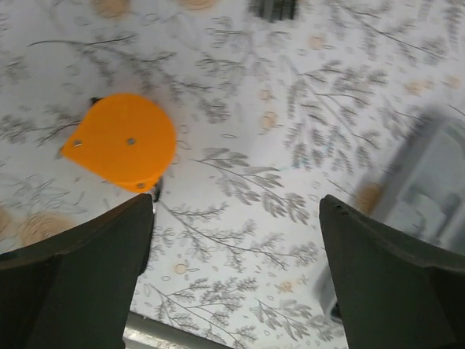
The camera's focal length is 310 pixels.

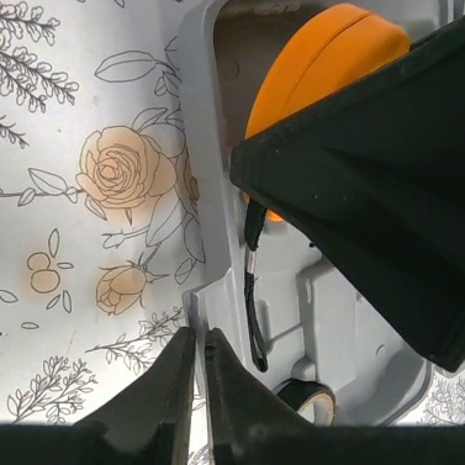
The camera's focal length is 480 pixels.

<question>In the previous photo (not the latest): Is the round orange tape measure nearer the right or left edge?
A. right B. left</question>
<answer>B. left</answer>
